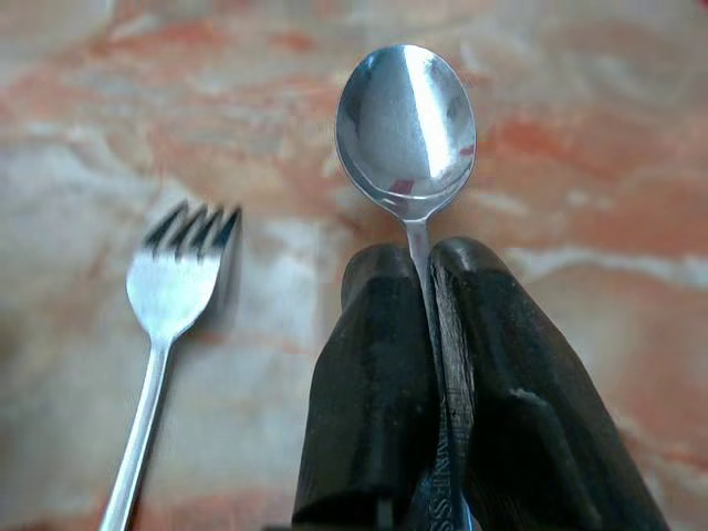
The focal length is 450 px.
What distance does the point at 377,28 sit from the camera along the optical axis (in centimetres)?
23.1

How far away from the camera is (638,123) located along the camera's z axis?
0.195m

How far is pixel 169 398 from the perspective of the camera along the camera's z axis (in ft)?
0.363

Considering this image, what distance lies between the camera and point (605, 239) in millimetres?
152

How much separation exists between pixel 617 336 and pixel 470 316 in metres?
0.088

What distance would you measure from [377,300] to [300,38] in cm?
19.4

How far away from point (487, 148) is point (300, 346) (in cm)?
11.2

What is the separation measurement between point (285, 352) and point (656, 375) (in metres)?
0.103

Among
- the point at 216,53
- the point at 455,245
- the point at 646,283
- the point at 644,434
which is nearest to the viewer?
the point at 455,245

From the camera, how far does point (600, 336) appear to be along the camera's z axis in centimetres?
12.9

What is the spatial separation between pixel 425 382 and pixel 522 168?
135mm

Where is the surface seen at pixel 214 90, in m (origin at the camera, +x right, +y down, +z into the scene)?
(-0.062, -0.075, 0.193)

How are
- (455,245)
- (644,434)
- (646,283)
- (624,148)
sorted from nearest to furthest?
(455,245), (644,434), (646,283), (624,148)

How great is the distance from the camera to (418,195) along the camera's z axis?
13.1 cm

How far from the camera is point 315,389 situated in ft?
0.212

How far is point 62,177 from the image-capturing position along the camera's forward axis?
157 mm

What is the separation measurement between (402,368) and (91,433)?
87 mm

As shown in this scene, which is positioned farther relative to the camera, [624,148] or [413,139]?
[624,148]

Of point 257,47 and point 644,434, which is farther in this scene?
point 257,47

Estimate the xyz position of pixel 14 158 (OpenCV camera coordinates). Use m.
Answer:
(-0.125, -0.038, 0.161)

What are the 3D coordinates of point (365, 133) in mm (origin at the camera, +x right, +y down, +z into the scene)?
(3, -38, 131)

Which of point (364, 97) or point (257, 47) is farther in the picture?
point (257, 47)

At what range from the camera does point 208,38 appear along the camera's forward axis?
219 mm
